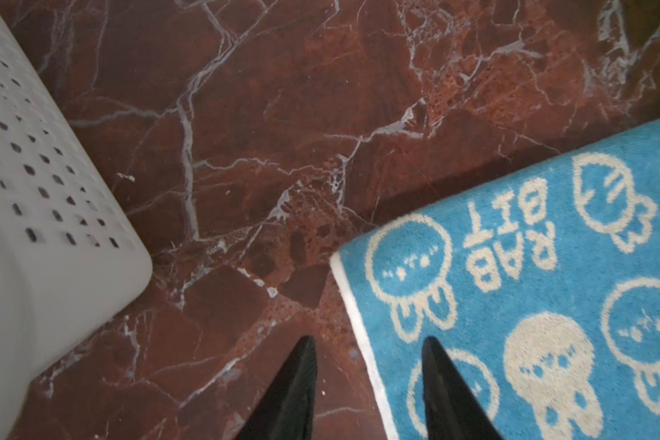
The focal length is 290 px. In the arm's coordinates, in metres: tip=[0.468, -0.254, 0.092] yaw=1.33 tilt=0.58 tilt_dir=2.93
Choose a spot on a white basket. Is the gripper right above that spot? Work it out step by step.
White basket: at (54, 257)
Spot straight below the gripper: (369, 305)
Gap right in the image ≈ -0.111 m
Gap up in the image ≈ 0.029 m
Image right, in the arm's axes = (cos(yaw), sin(yaw)) = (cos(1.33), sin(1.33)) = (0.238, 0.971)
Image up, in the arm's axes = (-sin(yaw), cos(yaw)) = (-0.971, 0.238)
Move = gap right × image right + gap up × image up = -0.111 × (0.238, 0.971) + 0.029 × (-0.971, 0.238) = (-0.055, -0.101) m
New position = tip + move = (0.468, -0.254) + (-0.055, -0.101) = (0.413, -0.355) m
Length of the move = √((-0.055)² + (-0.101)²) = 0.115 m
Lined up (within 0.02 m)? 0.115 ≥ 0.02, so no
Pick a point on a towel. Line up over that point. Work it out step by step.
Towel: at (591, 279)
Spot straight below the gripper: (369, 305)
Gap right in the image ≈ 0.128 m
Gap up in the image ≈ 0.010 m
Image right, in the arm's axes = (cos(yaw), sin(yaw)) = (cos(1.33), sin(1.33)) = (0.238, 0.971)
Image up, in the arm's axes = (-sin(yaw), cos(yaw)) = (-0.971, 0.238)
Move = gap right × image right + gap up × image up = 0.128 × (0.238, 0.971) + 0.010 × (-0.971, 0.238) = (0.021, 0.127) m
New position = tip + move = (0.468, -0.254) + (0.021, 0.127) = (0.489, -0.127) m
Length of the move = √(0.021² + 0.127²) = 0.129 m
Lined up before moving (within 0.02 m)? 0.129 ≥ 0.02, so no
